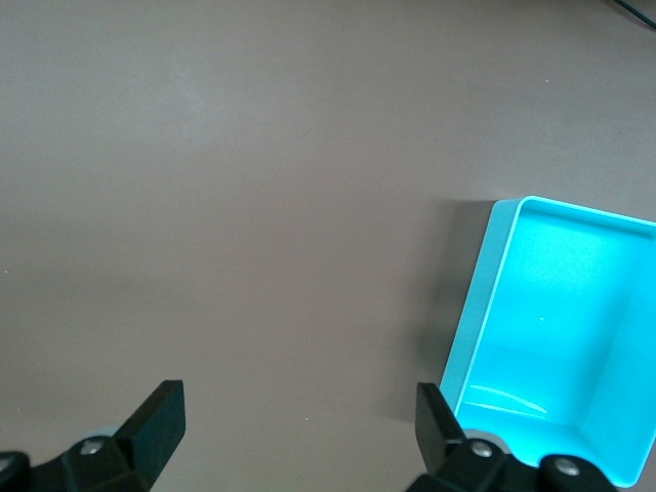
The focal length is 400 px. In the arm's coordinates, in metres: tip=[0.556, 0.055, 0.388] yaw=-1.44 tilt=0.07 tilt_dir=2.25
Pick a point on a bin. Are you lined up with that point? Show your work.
Bin: pixel (482, 297)
Going straight down, the gripper lands at: (336, 247)
Error right in the picture ~ 0.178 m
Error up in the picture ~ -0.051 m
Picture right, in the arm's axes = (cos(yaw), sin(yaw)) = (cos(-1.44), sin(-1.44)) = (0.130, -0.991)
Picture up, in the arm's axes = (-sin(yaw), cos(yaw)) = (0.991, 0.130)
Move = error right * picture right + error up * picture up = 0.178 * (0.130, -0.991) + (-0.051) * (0.991, 0.130) = (-0.027, -0.183) m
Goal = tip + move = (0.556, 0.055) + (-0.027, -0.183) = (0.529, -0.128) m
Length of the move = sqrt((-0.027)**2 + (-0.183)**2) = 0.185 m
Lined up (within 0.02 m)? 0.185 >= 0.02, so no
